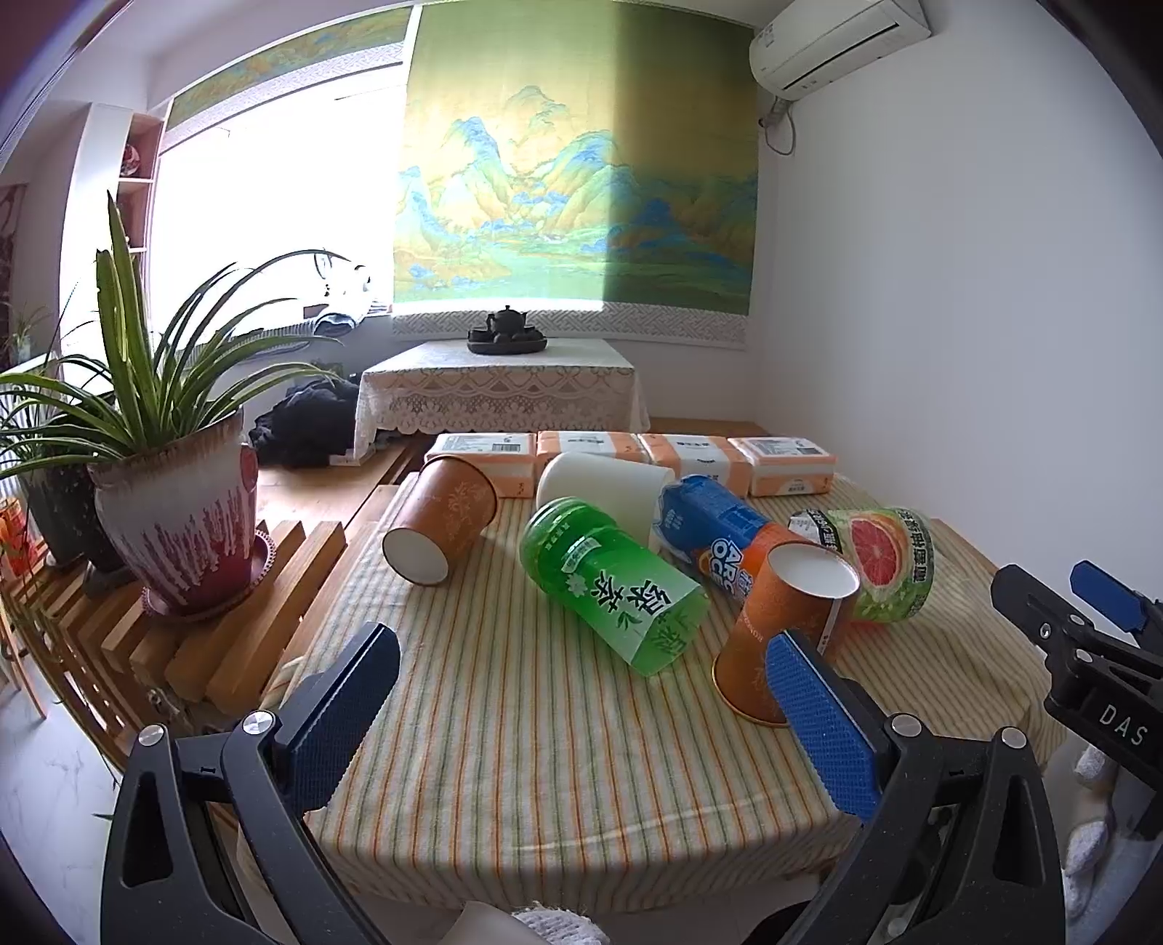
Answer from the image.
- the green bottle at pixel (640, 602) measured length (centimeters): 13
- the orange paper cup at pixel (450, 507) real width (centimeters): 6
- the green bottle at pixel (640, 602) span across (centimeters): 5
